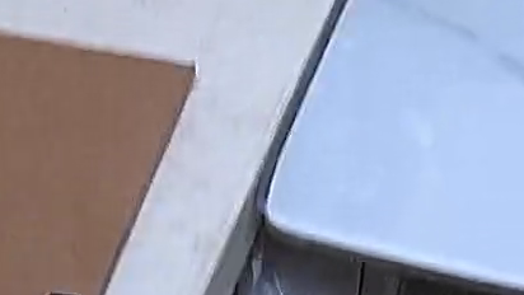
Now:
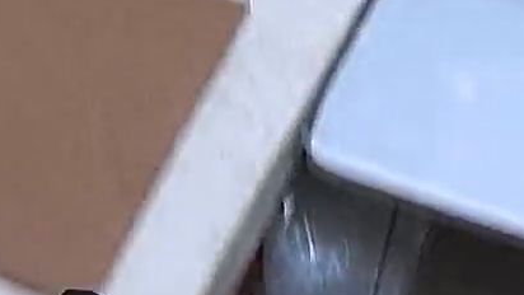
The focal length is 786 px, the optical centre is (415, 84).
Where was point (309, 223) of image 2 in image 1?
[279, 279]
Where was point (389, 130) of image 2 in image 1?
[348, 187]
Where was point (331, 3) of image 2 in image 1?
[280, 58]
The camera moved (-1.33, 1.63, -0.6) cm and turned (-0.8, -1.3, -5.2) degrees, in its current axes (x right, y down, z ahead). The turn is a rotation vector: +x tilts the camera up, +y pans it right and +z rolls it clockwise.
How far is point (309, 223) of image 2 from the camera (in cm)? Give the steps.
Match in image 1: (279, 279)
Lens distortion: too large to triangulate
Depth by eye ≈ 39.1 cm
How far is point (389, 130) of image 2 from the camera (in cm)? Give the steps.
Match in image 1: (348, 187)
Lens distortion: small
Without the rotation = (348, 187) rotated by (0.8, 1.3, 5.2) degrees = (357, 170)
Parallax in y = 170 - 130 = 40 px
Pixels from centre = 170 - 84 = 86 px
Depth = (focal length * move down - pixels from centre * move ahead) / parallax = (786 * 1.63 - 86 * (-0.6)) / 40 = (1281.18 - (-51.6)) / 40 = 1332.78 / 40 = 33.3 cm
